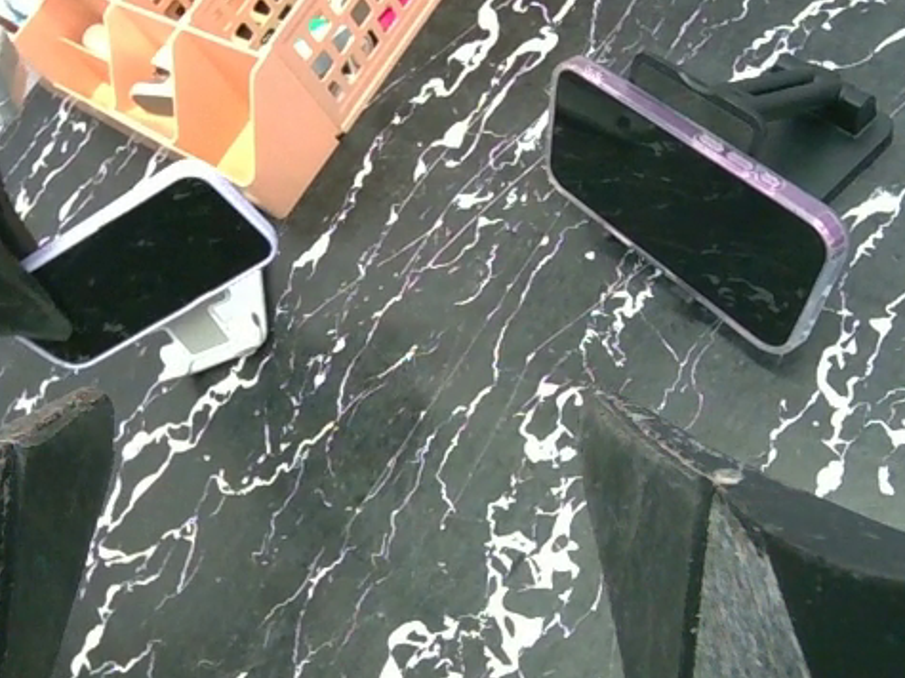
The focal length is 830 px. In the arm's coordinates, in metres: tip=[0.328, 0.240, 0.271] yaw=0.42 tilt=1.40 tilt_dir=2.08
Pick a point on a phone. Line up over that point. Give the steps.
Phone: pixel (736, 233)
Spot straight below the gripper: (629, 608)
Gap right in the picture ≈ 0.075 m
Gap up in the picture ≈ 0.127 m
Picture right, in the arm's axes = (cos(yaw), sin(yaw)) = (cos(0.42), sin(0.42)) = (0.913, 0.408)
Picture up, in the arm's axes = (-sin(yaw), cos(yaw)) = (-0.408, 0.913)
Move = gap right · picture right + gap up · picture up = 0.075 · (0.913, 0.408) + 0.127 · (-0.408, 0.913) = (0.017, 0.147) m
Target = tip + move = (0.328, 0.240) + (0.017, 0.147) = (0.345, 0.387) m
Length of the move = √(0.017² + 0.147²) = 0.148 m
Lined up to begin with (within 0.02 m)? 0.148 ≥ 0.02, so no
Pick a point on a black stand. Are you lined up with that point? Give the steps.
Black stand: pixel (803, 128)
Spot straight below the gripper: (629, 608)
Gap right in the picture ≈ 0.118 m
Gap up in the picture ≈ 0.210 m
Picture right, in the arm's axes = (cos(yaw), sin(yaw)) = (cos(0.42), sin(0.42)) = (0.913, 0.408)
Picture up, in the arm's axes = (-sin(yaw), cos(yaw)) = (-0.408, 0.913)
Move = gap right · picture right + gap up · picture up = 0.118 · (0.913, 0.408) + 0.210 · (-0.408, 0.913) = (0.022, 0.240) m
Target = tip + move = (0.328, 0.240) + (0.022, 0.240) = (0.350, 0.480) m
Length of the move = √(0.022² + 0.240²) = 0.241 m
Lined up (within 0.02 m)? 0.241 ≥ 0.02, so no
